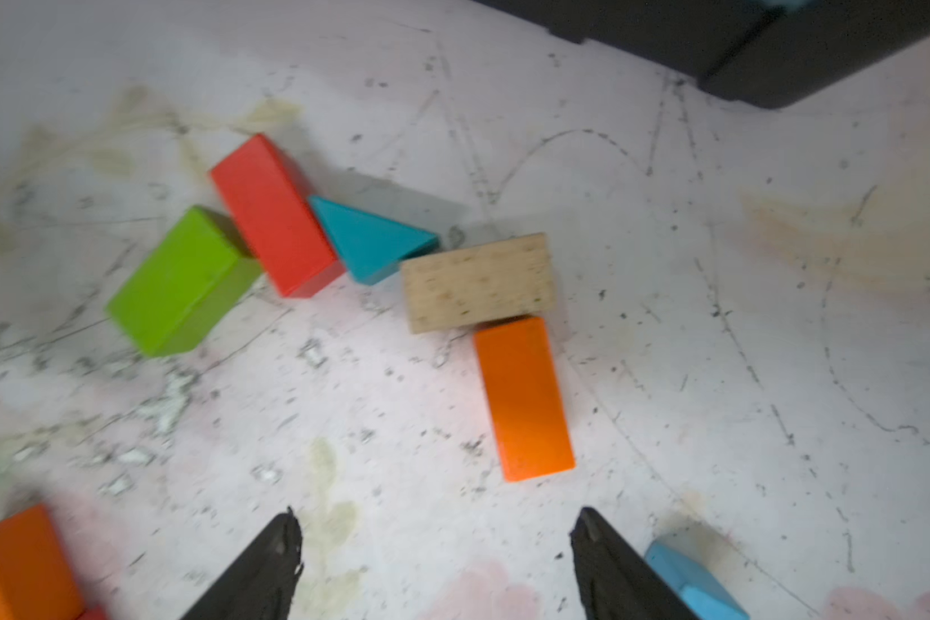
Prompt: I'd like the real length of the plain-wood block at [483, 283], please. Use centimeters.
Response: About 5.9 centimeters, I think.

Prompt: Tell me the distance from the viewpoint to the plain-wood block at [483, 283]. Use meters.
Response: Estimated at 0.154 meters.

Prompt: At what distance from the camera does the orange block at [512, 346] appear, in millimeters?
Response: 154 millimeters, roughly.

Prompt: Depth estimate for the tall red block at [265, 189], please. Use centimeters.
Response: The camera is 15.8 centimeters from the tall red block at [265, 189].

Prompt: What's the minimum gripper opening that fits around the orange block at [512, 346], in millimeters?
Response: I'd say 29 millimeters.

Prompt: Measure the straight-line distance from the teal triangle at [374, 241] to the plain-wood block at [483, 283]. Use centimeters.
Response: Close to 4.7 centimeters.

